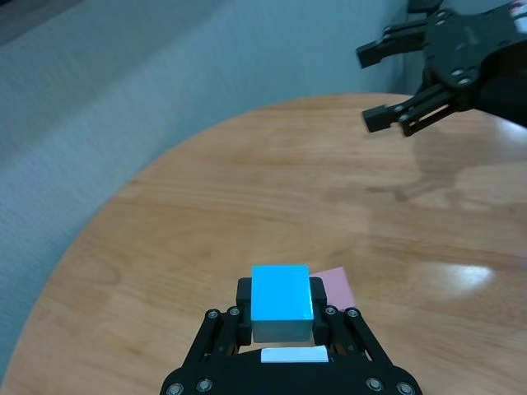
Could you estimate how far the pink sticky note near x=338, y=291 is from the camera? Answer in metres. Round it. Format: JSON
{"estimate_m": 0.22}
